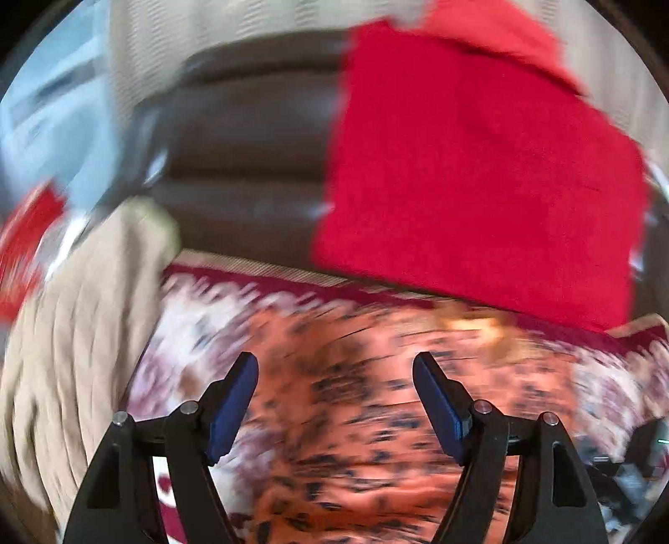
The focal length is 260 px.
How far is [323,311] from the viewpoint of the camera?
365mm

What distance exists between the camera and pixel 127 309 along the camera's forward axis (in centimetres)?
29.4

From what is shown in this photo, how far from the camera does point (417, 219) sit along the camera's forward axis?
403mm

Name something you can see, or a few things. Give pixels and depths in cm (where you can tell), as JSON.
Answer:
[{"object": "grey sofa", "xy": [250, 146], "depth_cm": 42.6}, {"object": "beige cloth", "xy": [75, 334]}, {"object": "big red cushion", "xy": [480, 167], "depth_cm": 37.6}, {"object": "maroon-and-white patterned cover", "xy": [200, 317], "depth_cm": 35.5}]

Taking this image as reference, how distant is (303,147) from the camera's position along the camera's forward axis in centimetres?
41.1

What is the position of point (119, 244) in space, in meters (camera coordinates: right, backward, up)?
(-0.352, -0.314, 0.071)

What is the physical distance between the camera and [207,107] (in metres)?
0.41

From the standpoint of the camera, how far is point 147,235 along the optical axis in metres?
0.39

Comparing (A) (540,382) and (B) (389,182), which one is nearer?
(A) (540,382)

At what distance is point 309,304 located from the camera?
37.8 centimetres

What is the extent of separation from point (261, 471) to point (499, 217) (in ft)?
1.74

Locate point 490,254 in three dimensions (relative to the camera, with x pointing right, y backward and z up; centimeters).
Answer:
(28.8, -40.6, 6.0)

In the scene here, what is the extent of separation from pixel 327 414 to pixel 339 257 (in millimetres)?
241

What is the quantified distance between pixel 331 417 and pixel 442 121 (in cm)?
49.1

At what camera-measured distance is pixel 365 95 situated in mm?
361

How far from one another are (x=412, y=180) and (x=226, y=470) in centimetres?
48.7

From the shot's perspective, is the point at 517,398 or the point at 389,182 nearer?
the point at 517,398

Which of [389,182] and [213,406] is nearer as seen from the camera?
[213,406]
